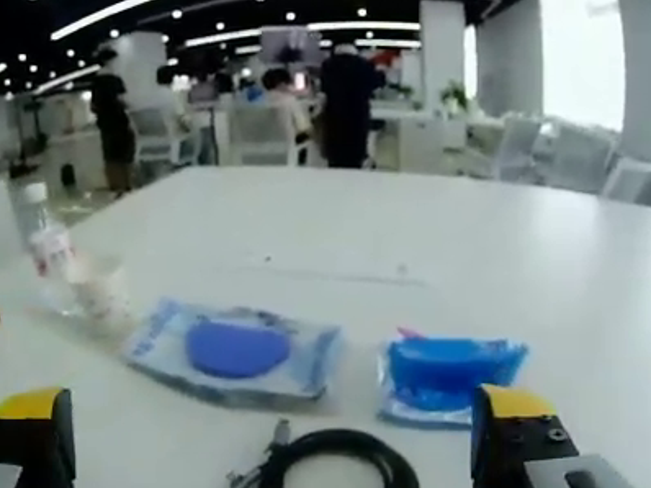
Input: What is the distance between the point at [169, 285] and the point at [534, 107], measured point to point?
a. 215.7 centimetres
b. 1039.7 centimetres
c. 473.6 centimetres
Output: c
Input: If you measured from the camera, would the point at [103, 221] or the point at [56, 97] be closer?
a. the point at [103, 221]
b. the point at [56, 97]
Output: a
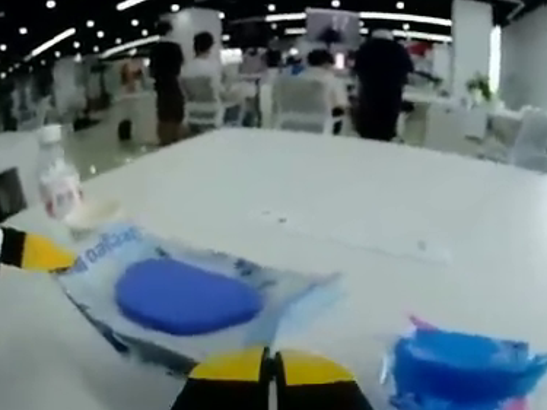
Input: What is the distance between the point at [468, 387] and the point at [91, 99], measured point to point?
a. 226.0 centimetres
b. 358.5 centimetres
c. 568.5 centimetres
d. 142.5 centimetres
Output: c
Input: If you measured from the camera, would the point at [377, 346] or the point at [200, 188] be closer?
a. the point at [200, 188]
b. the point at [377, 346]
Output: b
